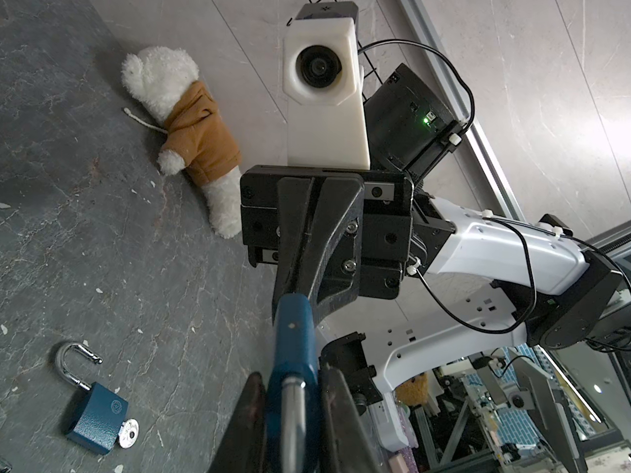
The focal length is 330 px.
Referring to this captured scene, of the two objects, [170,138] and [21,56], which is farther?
[170,138]

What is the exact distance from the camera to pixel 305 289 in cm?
13.3

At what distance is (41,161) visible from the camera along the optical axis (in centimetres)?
31.7

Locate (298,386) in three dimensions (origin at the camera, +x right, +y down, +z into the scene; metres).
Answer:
(-0.005, 0.034, 0.085)

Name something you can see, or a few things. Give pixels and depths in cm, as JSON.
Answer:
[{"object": "silver shackle", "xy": [292, 417], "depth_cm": 7.5}]

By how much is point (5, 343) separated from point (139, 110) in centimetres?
39.9

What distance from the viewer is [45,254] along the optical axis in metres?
0.282

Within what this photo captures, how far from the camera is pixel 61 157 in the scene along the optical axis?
1.116 feet

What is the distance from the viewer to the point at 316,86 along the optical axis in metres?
0.151

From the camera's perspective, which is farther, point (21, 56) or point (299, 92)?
point (21, 56)

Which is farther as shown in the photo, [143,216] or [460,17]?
[460,17]

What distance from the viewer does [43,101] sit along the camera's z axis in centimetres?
35.0

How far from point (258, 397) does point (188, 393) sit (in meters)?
0.329

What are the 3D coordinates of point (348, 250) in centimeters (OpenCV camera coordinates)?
(1.7, 0.6, 17.7)

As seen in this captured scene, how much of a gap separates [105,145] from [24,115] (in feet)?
0.308

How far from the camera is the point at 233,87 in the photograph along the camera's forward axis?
637 mm

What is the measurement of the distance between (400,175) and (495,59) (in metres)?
0.570

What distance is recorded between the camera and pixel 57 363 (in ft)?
0.825
